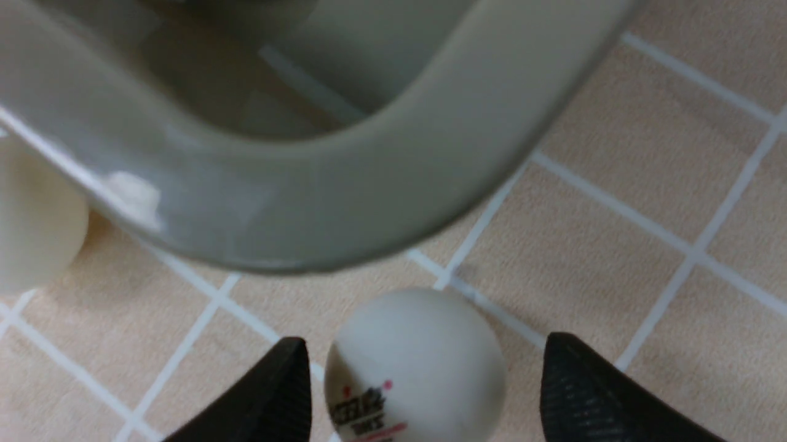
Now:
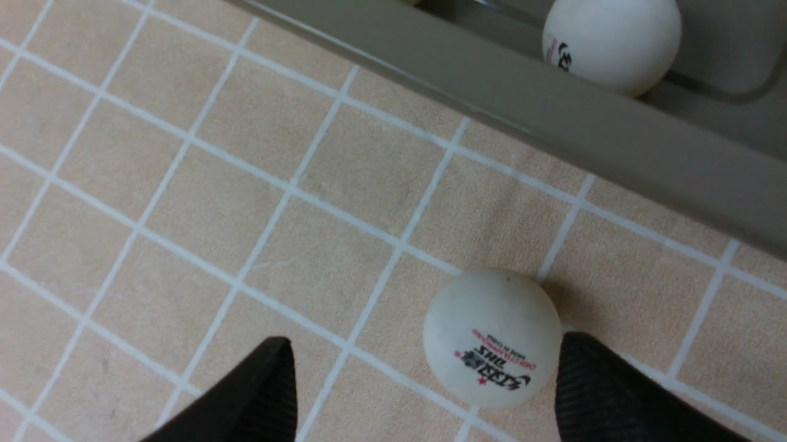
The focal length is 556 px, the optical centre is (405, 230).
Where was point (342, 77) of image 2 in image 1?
out of view
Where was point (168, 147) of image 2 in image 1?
out of view
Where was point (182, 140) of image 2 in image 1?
out of view
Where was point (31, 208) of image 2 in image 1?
out of view
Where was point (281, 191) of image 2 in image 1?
out of view
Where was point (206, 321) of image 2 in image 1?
out of view
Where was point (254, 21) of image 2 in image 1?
out of view
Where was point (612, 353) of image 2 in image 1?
on the gripper
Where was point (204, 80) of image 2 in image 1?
out of view
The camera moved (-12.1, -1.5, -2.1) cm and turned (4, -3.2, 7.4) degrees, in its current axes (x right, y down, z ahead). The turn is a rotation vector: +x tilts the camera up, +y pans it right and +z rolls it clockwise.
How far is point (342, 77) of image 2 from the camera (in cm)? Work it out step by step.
Match in image 1: out of view, so can't triangulate
Estimated depth ≈ 21.2 cm
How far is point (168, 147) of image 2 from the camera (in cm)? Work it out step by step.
Match in image 1: out of view, so can't triangulate
Estimated depth ≈ 22.0 cm
